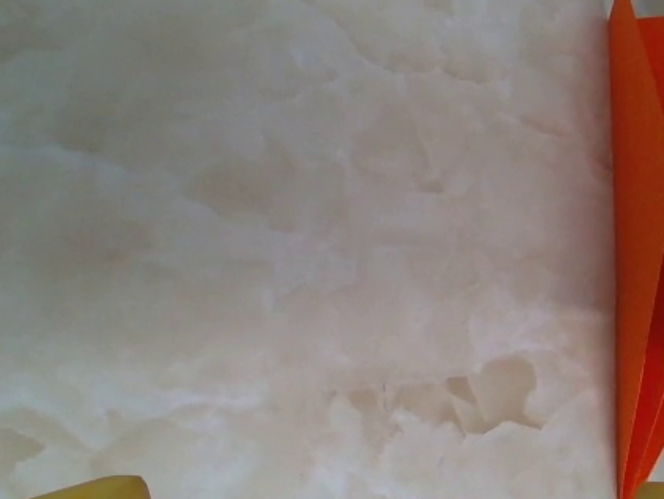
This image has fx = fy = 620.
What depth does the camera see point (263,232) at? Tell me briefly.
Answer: Approximately 7.5 inches.
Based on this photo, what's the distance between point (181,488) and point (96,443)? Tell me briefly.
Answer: Somewhere around 1.0 inches.
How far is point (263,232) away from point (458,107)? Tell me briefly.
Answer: roughly 3.5 inches
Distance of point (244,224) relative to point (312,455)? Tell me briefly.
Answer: Around 2.9 inches, point to point.
